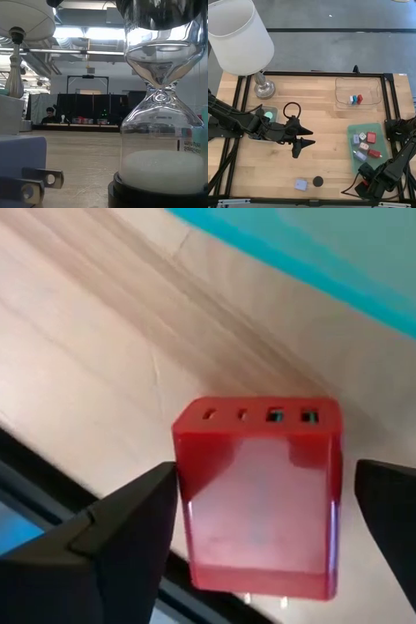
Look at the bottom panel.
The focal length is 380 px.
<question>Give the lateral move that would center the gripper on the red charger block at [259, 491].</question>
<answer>5mm left</answer>
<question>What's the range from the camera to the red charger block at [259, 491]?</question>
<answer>about 99mm</answer>
